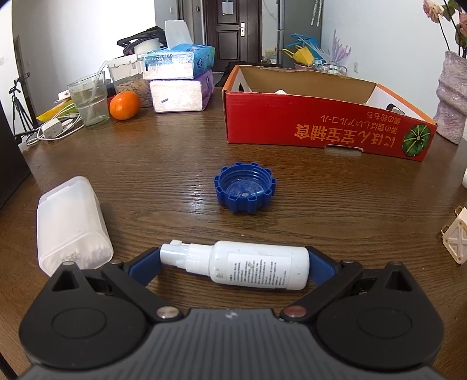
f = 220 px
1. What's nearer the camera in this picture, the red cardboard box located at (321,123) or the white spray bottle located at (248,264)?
The white spray bottle.
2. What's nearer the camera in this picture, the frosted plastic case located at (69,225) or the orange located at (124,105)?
The frosted plastic case.
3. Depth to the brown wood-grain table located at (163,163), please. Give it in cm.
Around 25.6 cm.
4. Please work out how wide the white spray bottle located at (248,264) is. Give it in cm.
Around 2.7 cm.
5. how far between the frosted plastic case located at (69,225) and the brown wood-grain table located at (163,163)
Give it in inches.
Around 5.6 in.
